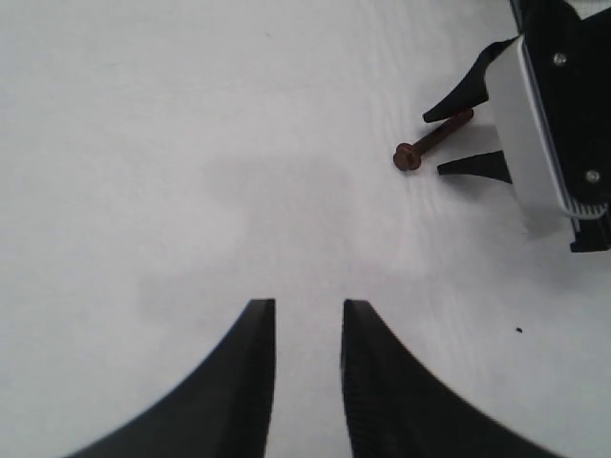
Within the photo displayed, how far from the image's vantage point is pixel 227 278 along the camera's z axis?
0.964 ft

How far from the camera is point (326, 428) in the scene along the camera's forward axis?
0.872 ft

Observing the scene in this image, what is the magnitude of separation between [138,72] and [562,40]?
0.908ft

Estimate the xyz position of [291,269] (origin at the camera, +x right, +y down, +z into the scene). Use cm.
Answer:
(-0.9, 3.9, 30.1)

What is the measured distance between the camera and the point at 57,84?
0.336m

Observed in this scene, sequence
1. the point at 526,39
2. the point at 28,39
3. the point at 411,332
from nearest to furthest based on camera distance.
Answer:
the point at 526,39 → the point at 411,332 → the point at 28,39

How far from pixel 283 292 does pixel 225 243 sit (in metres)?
0.048

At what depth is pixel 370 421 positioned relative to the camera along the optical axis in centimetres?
8.3

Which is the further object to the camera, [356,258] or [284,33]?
[284,33]

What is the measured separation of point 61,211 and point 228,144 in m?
0.115

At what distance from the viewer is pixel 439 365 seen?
28.7 centimetres

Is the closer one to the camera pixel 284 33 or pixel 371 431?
pixel 371 431

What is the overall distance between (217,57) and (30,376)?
245mm

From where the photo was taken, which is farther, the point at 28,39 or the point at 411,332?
the point at 28,39

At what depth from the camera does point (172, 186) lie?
12.39 inches

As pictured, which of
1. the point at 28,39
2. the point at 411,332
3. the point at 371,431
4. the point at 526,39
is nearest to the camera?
the point at 371,431

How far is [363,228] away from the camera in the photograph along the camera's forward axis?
0.318m

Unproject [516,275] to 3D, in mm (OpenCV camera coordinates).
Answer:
(140, 45, 316)

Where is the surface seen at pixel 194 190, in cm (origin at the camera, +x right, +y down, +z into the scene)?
(-7.5, -1.2, 31.5)

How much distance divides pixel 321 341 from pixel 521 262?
14.7 centimetres

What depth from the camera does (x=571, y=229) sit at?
33.5 centimetres

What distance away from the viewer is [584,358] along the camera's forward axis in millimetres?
298

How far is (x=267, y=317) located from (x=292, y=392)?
187 millimetres
